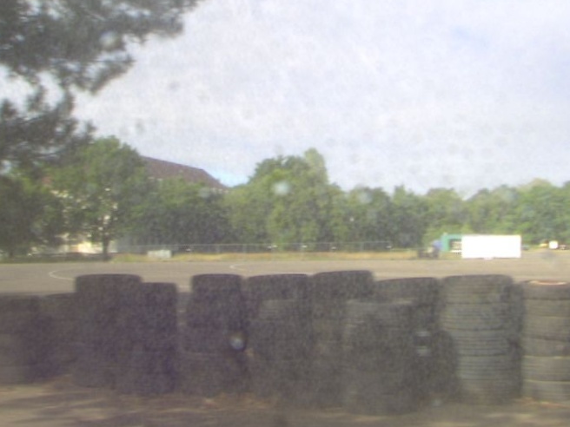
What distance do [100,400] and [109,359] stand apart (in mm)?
869

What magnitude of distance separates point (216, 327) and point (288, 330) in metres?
0.75

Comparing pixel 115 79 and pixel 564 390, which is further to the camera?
pixel 115 79

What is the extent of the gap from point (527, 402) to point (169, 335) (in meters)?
3.45

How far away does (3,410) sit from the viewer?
7521 millimetres

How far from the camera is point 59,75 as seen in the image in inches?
407

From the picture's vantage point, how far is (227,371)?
8382mm

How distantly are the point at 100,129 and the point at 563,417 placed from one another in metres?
7.71

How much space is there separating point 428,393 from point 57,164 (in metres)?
6.83

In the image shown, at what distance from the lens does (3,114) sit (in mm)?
12651

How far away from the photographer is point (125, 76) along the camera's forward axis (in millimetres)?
11648

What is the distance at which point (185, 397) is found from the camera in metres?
8.27

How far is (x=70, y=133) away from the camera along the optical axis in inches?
526

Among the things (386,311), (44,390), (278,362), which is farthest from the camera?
(44,390)

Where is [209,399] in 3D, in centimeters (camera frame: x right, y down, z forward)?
(-73, 172, 811)

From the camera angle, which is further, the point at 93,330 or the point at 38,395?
the point at 93,330

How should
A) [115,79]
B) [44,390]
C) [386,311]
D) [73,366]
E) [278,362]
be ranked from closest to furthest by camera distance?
[386,311] → [278,362] → [44,390] → [73,366] → [115,79]

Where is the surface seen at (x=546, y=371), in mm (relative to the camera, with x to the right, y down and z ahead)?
(2276, 1338, 7669)

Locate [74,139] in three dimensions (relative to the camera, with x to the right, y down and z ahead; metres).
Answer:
(-3.12, -1.05, 12.40)

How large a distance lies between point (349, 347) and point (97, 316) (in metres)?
2.96

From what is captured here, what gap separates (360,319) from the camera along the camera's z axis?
7.28 m

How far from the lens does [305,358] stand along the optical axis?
8314mm
